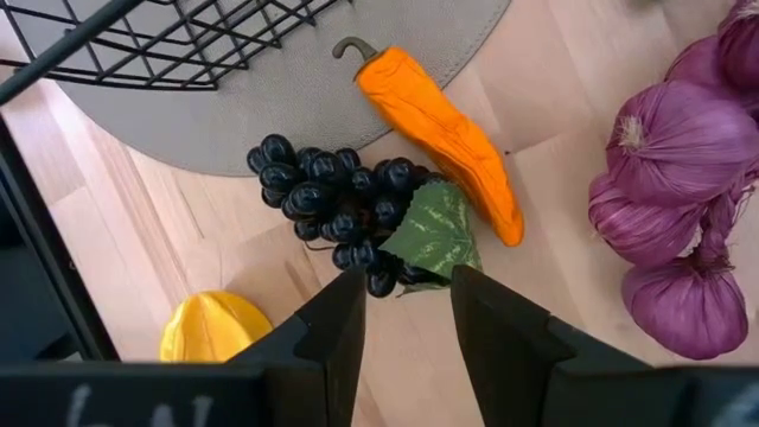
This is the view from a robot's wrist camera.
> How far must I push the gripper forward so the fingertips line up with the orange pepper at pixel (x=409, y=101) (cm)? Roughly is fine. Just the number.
11
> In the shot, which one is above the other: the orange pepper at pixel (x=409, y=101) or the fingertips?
the orange pepper at pixel (x=409, y=101)
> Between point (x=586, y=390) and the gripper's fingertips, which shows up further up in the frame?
the gripper's fingertips
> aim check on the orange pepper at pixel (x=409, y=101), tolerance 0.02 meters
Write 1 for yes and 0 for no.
0
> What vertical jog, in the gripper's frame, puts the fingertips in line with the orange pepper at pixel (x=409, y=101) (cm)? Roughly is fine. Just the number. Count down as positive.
-4
